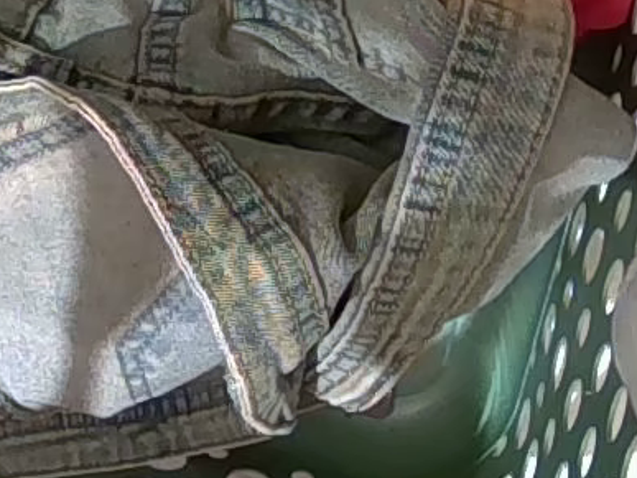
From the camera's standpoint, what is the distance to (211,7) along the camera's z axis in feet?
1.00

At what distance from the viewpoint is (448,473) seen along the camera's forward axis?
0.43m

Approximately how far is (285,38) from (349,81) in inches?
0.88

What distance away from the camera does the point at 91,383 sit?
13.42 inches

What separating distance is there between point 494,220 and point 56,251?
0.418ft

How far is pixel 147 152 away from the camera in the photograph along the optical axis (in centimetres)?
26.0

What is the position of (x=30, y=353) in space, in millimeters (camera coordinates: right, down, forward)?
(-96, 38, 342)

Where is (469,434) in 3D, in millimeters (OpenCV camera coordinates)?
(58, 78, 432)

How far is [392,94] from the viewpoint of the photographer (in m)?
0.29

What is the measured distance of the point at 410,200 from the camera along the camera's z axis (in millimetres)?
277

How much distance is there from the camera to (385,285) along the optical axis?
289 millimetres

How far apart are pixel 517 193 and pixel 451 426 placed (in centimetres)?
17.6

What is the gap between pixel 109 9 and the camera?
31.8 centimetres

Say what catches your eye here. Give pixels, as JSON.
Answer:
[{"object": "jeans", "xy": [145, 228]}]

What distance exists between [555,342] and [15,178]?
17.4cm
